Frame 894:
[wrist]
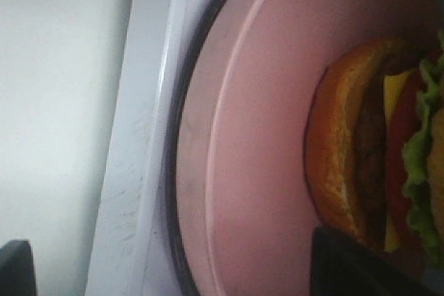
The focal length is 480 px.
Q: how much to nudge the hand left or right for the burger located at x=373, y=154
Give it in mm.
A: Taken left-right from the claw, the burger located at x=373, y=154 is located 101 mm to the right.
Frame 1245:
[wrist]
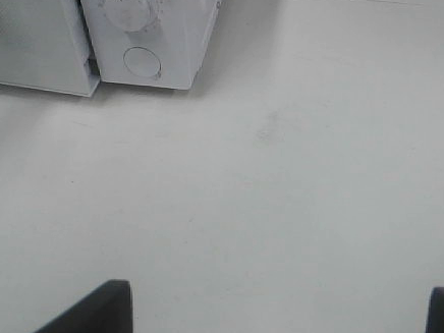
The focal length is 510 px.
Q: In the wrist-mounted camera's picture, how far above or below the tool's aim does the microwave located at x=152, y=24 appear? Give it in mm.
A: The vertical component of the microwave located at x=152, y=24's offset from the gripper axis, in the wrist image, is 45 mm up.
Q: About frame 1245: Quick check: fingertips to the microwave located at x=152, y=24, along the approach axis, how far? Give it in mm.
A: In the gripper's forward direction, the gap from the tips to the microwave located at x=152, y=24 measures 388 mm.
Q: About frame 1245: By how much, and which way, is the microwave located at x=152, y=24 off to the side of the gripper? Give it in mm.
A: The left/right gap between the gripper fingers and the microwave located at x=152, y=24 measures 113 mm to the left.
